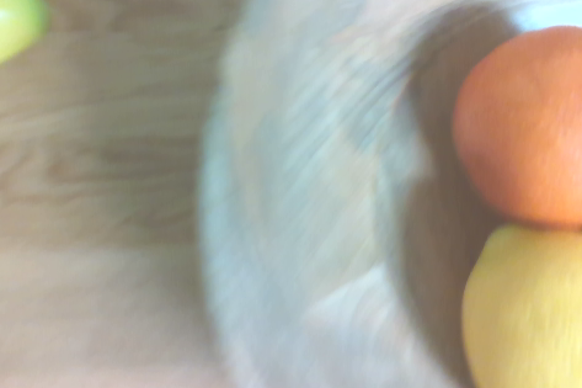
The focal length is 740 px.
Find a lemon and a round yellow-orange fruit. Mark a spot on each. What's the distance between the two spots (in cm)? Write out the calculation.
Lemon: at (550, 304), depth: about 26.9 cm
Round yellow-orange fruit: at (548, 107), depth: about 28.4 cm
Gap in the image plane: about 7.1 cm
Depth gap = 28.4 - 26.9 = 1.5 cm
Total distance = sqrt(gap in the image plane^2 + depth gap^2) = sqrt(7.1^2 + 1.5^2) = 7.3 cm
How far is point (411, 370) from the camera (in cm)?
32.5
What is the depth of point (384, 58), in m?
0.343
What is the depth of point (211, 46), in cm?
36.1
